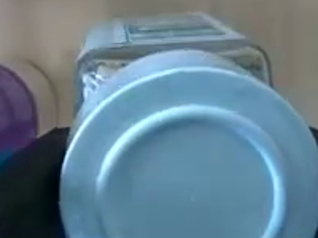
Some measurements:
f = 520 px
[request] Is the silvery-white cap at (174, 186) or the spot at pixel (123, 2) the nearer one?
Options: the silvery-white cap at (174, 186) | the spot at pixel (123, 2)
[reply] the silvery-white cap at (174, 186)
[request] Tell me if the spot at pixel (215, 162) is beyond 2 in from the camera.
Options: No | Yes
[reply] Yes
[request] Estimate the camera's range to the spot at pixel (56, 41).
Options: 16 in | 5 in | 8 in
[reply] 8 in
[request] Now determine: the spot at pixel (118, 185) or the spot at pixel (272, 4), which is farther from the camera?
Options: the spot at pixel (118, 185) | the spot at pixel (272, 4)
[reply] the spot at pixel (272, 4)
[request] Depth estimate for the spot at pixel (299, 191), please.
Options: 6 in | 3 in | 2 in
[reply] 3 in
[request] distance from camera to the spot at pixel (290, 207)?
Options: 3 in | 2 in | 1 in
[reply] 3 in
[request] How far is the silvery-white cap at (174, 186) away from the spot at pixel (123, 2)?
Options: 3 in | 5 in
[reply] 5 in
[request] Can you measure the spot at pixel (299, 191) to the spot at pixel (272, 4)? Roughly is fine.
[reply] 5 in
